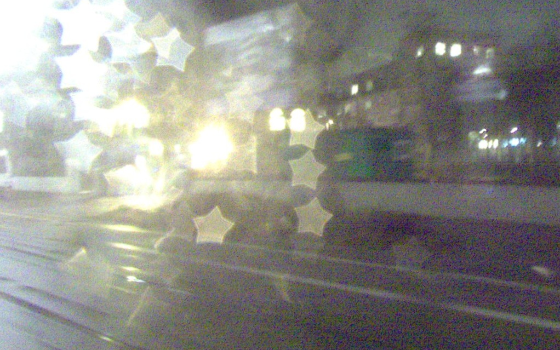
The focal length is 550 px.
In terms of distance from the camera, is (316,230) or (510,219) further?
(510,219)

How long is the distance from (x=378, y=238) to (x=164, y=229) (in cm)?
656

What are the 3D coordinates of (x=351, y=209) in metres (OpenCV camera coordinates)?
(1.59, 0.73, 11.93)

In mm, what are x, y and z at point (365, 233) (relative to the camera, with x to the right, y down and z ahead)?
(1635, 1086, 10316)

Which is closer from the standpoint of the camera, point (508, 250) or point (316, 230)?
point (508, 250)

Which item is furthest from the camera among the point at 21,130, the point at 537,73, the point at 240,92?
the point at 21,130

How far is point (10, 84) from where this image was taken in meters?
73.6

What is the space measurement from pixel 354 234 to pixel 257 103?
10384mm

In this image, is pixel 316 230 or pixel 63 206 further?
pixel 63 206

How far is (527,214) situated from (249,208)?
6511 mm

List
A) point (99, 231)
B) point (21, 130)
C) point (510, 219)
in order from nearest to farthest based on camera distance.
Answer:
point (510, 219) → point (99, 231) → point (21, 130)

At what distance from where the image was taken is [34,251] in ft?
35.3

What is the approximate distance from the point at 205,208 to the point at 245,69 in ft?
26.2

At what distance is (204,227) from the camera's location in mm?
13638

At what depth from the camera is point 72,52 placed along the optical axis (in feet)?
247

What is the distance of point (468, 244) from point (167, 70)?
29.8 m

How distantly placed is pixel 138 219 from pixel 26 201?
13845 millimetres

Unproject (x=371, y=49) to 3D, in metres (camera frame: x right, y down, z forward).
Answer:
(1.89, -2.50, 11.01)

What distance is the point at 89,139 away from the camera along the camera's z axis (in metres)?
43.5

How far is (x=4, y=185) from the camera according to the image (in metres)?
28.1

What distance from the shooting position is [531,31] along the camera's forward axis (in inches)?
323

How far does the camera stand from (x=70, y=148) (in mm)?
43147

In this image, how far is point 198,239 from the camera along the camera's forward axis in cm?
1306
